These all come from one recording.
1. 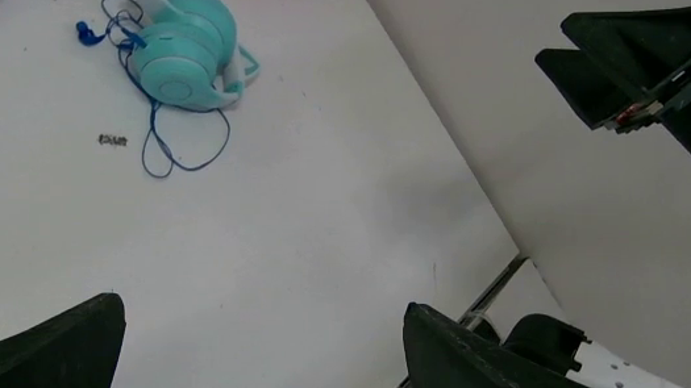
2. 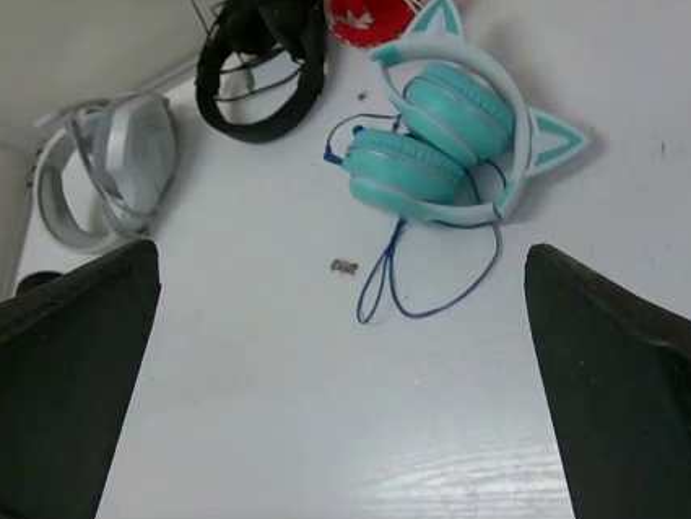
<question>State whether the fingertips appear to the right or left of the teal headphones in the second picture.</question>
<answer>Left</answer>
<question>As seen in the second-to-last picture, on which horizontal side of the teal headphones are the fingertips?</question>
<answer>Right</answer>
